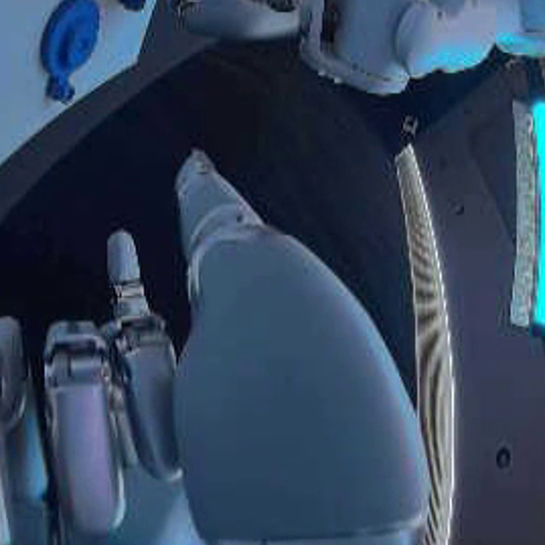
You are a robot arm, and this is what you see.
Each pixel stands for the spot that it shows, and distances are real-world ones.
(1) Between the spot at (3, 122) and the spot at (387, 240), what's the distance? A rough figure will do.
Solution: Around 196 centimetres
(2) Find the distance between the spot at (3, 122) and the camera. A rough figure will do.
Solution: Around 13 centimetres
(3) What's the camera depth reading for the spot at (387, 240)? A rough figure will do.
Solution: Around 182 centimetres
(4) Depth-wise, which is further back, the spot at (49, 25) or the spot at (132, 86)?
Solution: The spot at (132, 86)
(5) Check which of the spot at (45, 138) and the spot at (75, 21) is farther from the camera.
Solution: The spot at (45, 138)
(6) please estimate depth for the spot at (37, 157)
A rough figure will do.
Solution: Around 22 centimetres
(7) For the log: distance between the spot at (37, 157) and the spot at (45, 138)? A rough figure will do.
Solution: Around 2 centimetres
(8) In the actual world, the spot at (75, 21) is how far from the spot at (132, 86)? A rough figure will do.
Solution: Around 24 centimetres
